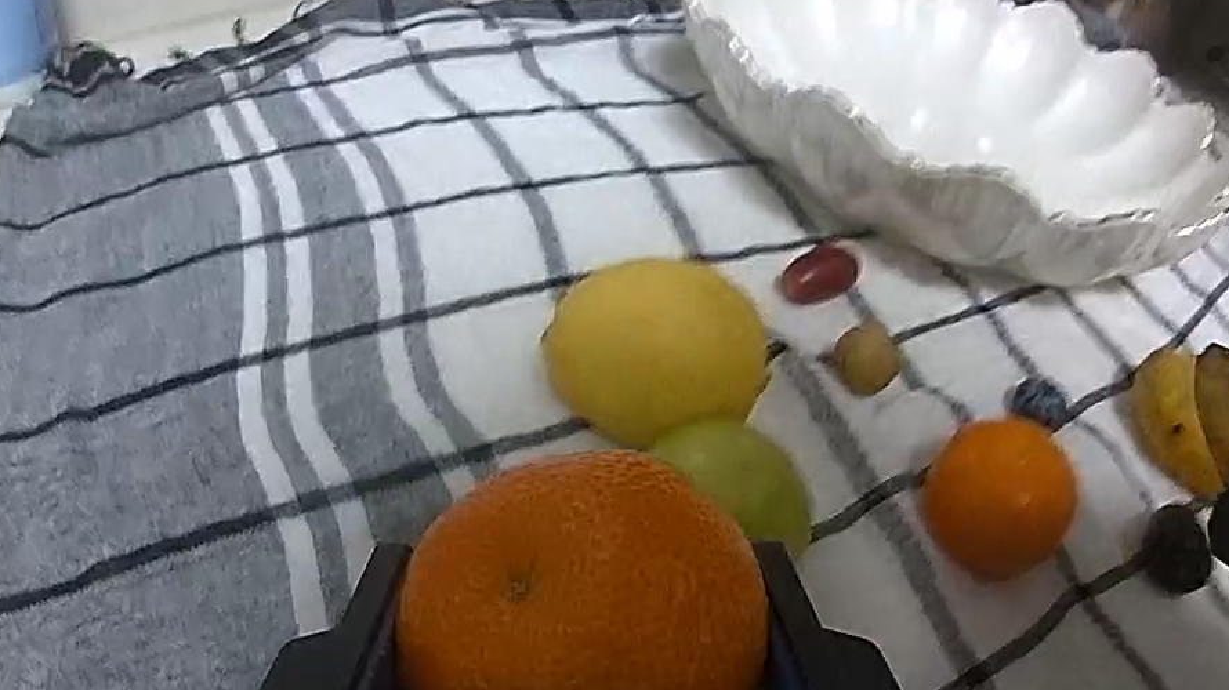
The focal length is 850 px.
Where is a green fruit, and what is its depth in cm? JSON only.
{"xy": [728, 458], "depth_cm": 19.6}
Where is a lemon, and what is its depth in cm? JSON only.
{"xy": [652, 347], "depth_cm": 21.8}
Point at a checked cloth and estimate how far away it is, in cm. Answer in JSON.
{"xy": [260, 297], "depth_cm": 28.4}
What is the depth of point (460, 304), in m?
0.289
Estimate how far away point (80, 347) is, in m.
0.255
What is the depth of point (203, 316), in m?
0.274
